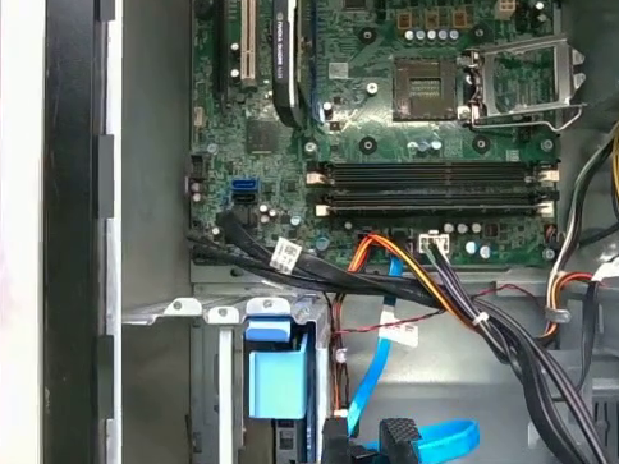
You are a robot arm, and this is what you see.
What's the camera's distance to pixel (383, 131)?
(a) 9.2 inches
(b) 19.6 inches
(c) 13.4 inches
(c)
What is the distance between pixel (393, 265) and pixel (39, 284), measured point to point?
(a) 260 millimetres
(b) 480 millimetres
(a)
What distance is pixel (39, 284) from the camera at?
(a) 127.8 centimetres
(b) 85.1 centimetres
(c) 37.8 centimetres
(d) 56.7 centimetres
(c)
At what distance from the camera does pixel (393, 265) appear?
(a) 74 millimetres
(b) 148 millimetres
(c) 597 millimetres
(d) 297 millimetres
(d)
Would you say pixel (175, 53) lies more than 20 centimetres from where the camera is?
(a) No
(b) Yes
(b)
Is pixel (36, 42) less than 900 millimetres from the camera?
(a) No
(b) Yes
(b)
